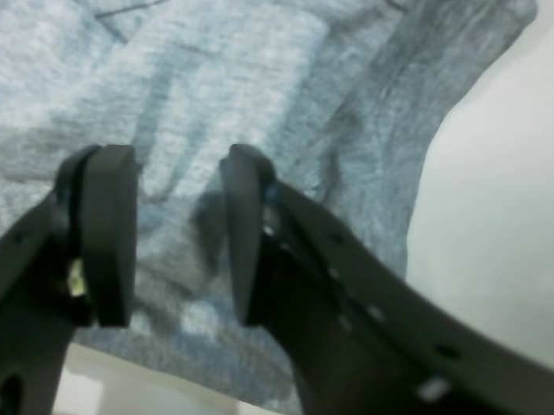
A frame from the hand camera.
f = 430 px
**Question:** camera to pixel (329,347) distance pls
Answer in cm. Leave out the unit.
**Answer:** 7.3

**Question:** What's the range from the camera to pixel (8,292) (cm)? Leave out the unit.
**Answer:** 6.1

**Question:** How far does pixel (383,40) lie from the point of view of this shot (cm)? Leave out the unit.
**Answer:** 14.9

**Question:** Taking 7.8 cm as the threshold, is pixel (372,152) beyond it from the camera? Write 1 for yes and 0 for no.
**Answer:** 1

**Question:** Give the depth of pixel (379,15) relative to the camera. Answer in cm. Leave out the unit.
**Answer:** 14.6

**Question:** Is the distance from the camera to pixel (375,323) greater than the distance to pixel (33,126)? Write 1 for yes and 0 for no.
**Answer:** 0

